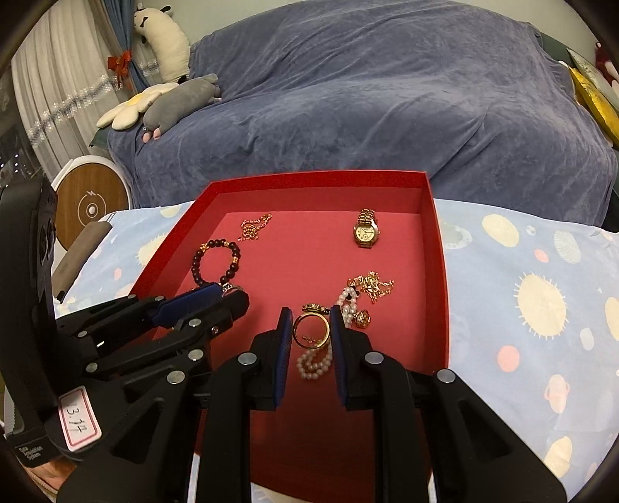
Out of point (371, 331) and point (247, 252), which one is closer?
point (371, 331)

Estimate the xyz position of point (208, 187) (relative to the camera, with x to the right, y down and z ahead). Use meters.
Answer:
(-0.121, -0.077, 0.258)

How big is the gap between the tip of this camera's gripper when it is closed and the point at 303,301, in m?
0.06

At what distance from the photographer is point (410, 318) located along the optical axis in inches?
6.16

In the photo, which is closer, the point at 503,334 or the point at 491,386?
the point at 491,386

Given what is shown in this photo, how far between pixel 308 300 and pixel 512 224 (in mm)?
232

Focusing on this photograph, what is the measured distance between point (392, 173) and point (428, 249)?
0.08 meters

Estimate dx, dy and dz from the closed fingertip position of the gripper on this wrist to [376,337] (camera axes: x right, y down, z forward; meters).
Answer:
(0.045, 0.023, 0.025)

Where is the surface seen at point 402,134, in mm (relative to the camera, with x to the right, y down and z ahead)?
(242, -305, 534)

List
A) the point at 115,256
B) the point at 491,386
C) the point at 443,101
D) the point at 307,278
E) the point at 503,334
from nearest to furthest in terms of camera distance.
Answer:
the point at 491,386 → the point at 503,334 → the point at 307,278 → the point at 115,256 → the point at 443,101

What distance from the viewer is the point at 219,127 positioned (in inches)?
27.34

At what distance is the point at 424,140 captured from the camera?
52.1 centimetres

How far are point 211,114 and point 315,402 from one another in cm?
98.9

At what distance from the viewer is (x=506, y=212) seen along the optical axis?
0.661 ft

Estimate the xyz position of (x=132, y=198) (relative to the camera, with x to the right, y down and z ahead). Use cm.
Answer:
(-90.9, -27.2, 94.8)

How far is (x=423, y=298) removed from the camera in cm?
16.4

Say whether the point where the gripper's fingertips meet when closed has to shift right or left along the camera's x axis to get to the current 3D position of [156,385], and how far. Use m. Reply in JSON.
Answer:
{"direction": "left", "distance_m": 0.053}

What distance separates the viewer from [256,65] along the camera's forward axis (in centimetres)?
89.4

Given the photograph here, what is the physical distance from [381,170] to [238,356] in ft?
0.62

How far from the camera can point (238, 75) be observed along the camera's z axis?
0.97 metres

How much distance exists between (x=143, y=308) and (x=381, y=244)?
0.644 ft

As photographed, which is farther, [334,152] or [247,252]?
[334,152]

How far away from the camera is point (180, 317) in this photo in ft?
0.45

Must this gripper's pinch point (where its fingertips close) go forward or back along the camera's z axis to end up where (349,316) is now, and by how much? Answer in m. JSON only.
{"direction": "forward", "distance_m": 0.029}

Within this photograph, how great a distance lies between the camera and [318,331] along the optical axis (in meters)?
0.17

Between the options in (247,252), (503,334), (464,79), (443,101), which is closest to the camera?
(503,334)

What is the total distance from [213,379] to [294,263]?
0.15 metres
